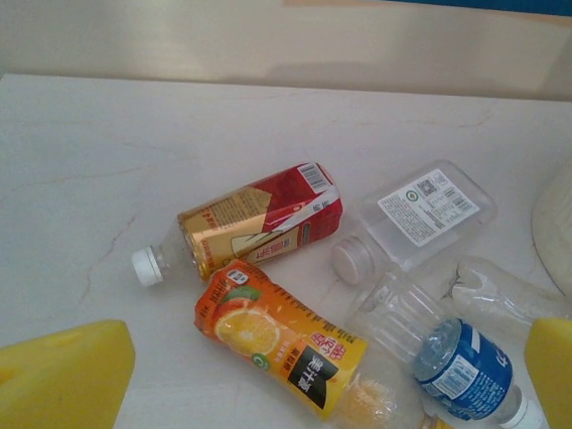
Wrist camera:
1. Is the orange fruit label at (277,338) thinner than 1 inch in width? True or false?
False
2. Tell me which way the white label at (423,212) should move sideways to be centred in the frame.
Left
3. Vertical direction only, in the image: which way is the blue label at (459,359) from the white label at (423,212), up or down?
Down
